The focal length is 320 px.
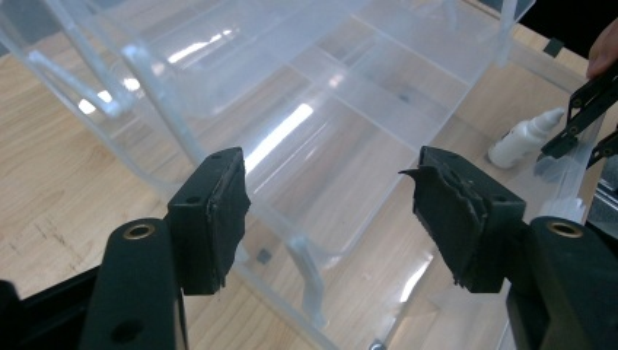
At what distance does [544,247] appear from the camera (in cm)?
6.3

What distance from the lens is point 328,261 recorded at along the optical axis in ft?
0.92

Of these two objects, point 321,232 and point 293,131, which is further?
point 293,131

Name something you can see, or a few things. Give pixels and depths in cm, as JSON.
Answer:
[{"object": "box", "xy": [350, 95], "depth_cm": 38.2}, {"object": "small white bottle", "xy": [526, 134], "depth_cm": 31.1}]

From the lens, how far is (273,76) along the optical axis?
38.0cm

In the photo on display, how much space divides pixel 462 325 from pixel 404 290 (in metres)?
0.06

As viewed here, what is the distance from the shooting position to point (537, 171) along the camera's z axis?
28.3cm

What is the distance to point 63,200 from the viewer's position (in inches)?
10.93

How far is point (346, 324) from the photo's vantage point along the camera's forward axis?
25.9 centimetres

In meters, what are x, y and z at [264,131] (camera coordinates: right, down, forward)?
(-0.048, -0.046, 0.340)

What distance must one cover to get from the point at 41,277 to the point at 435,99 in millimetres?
436

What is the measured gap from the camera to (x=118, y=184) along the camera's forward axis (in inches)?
11.46

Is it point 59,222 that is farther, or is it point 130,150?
point 130,150

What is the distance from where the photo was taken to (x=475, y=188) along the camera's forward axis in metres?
0.08

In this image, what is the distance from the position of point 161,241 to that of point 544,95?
52.1cm

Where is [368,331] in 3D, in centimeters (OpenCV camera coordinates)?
(4.8, 12.8, 25.8)

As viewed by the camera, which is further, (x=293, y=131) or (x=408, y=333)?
(x=293, y=131)

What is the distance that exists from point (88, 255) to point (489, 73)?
1.681ft
